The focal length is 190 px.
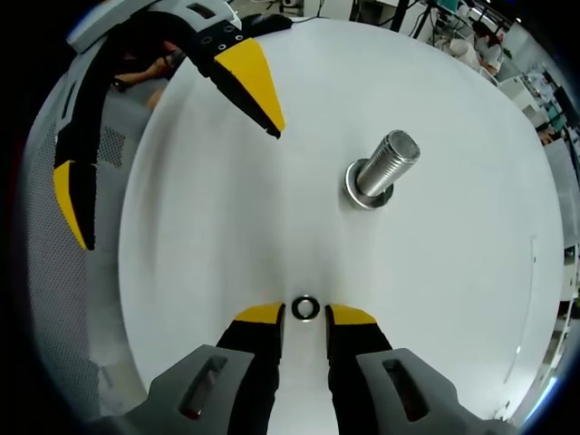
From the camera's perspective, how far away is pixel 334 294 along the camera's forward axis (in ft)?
0.412

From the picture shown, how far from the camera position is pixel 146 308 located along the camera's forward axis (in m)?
0.123

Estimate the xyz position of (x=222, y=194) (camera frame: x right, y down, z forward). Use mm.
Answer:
(-57, -21, 140)

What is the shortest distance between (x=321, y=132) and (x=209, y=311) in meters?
0.169

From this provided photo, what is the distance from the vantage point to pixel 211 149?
0.149 metres

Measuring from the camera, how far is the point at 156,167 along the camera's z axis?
5.82 inches

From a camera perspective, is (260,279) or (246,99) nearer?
(246,99)

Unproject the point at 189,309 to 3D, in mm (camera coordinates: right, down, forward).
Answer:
(-84, 69, 124)

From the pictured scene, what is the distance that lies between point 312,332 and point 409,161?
0.122 meters

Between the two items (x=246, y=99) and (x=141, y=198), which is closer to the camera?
(x=246, y=99)

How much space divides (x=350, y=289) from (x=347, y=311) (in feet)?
0.127

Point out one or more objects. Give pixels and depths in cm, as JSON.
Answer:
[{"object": "upright threaded bolt", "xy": [381, 167], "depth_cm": 8.9}, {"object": "small washer", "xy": [305, 309], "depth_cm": 12.4}]

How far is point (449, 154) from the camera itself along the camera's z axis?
148mm

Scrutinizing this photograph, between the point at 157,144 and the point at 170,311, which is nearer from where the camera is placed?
the point at 170,311

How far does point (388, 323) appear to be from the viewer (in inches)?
4.73

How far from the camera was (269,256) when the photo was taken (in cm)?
13.1

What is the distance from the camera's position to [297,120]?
0.153m

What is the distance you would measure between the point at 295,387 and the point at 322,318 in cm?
6.7
